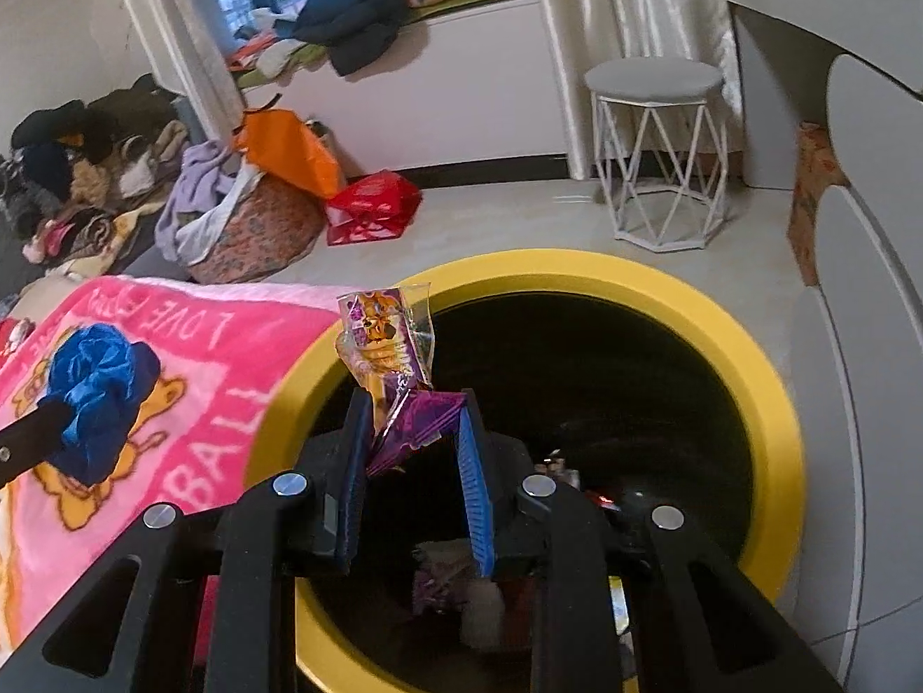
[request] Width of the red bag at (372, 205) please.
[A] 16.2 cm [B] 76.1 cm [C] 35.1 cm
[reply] C
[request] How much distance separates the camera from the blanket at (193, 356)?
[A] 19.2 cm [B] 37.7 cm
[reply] B
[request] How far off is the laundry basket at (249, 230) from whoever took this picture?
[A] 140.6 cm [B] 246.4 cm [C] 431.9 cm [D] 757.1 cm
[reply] A
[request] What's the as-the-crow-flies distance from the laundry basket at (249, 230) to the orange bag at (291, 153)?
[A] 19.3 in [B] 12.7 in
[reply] B
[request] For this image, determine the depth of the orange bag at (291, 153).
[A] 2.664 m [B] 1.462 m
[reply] B
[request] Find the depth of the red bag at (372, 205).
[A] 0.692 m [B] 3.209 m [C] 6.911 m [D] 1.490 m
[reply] D
